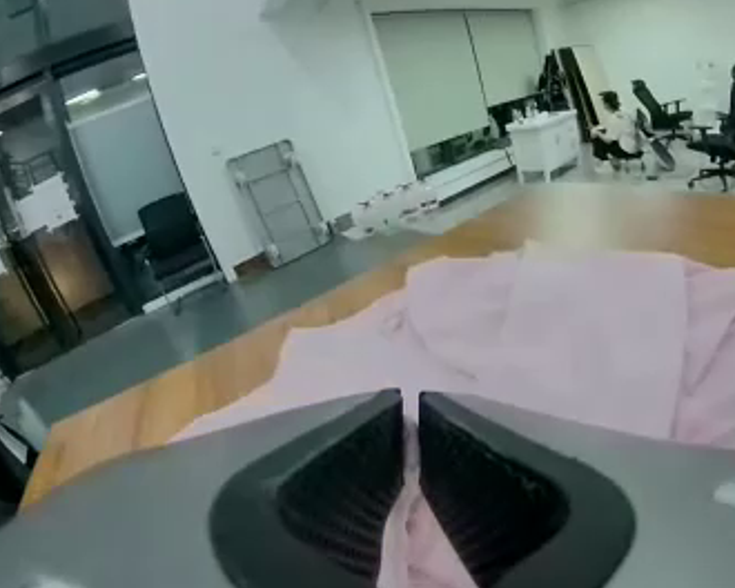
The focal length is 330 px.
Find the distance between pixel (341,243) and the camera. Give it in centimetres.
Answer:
328.5cm
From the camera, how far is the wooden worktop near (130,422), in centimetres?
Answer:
36.8cm
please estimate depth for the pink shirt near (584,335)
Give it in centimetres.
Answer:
26.2cm
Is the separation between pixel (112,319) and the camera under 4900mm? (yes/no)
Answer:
Yes
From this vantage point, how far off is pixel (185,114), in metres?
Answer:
2.591m
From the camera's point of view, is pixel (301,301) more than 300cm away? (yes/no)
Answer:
No
